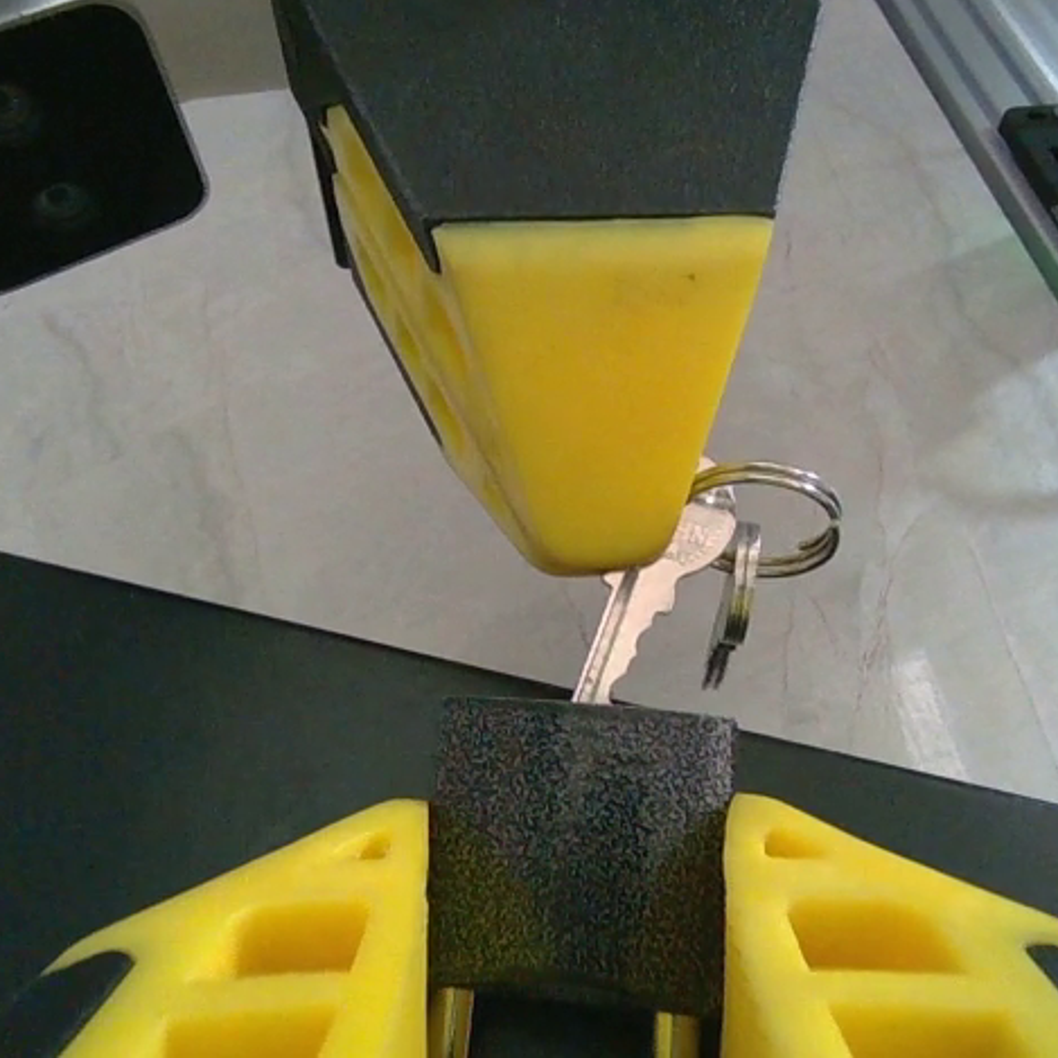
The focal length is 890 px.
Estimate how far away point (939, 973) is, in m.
0.064
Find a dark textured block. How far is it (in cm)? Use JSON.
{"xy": [578, 815], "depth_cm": 8.5}
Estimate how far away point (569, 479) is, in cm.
9.5
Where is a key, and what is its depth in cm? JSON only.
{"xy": [644, 594], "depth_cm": 10.4}
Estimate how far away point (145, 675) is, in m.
0.115
